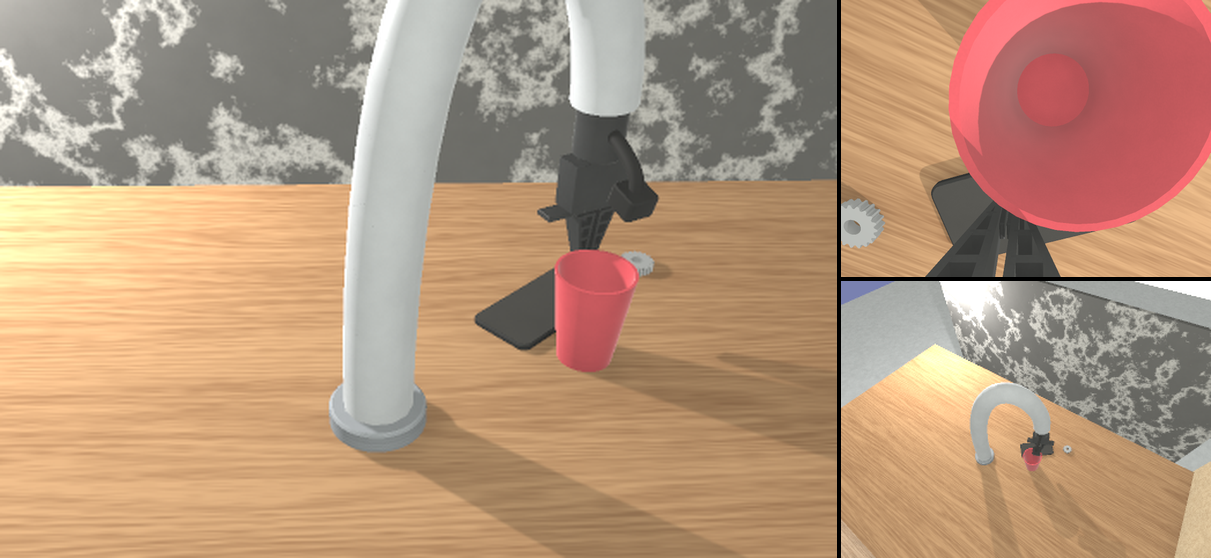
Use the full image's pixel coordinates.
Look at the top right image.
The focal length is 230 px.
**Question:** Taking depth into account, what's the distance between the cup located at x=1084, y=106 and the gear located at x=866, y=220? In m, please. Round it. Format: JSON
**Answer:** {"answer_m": 0.19}

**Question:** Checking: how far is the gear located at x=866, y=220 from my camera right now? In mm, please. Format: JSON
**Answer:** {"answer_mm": 184}

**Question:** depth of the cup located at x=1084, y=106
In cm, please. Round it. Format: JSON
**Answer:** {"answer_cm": 16}

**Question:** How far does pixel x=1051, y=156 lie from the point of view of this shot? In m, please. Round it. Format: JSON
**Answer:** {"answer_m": 0.12}

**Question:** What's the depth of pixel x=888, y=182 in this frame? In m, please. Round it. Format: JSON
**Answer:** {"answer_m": 0.19}

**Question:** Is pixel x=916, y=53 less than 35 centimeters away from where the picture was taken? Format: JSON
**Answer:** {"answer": true}

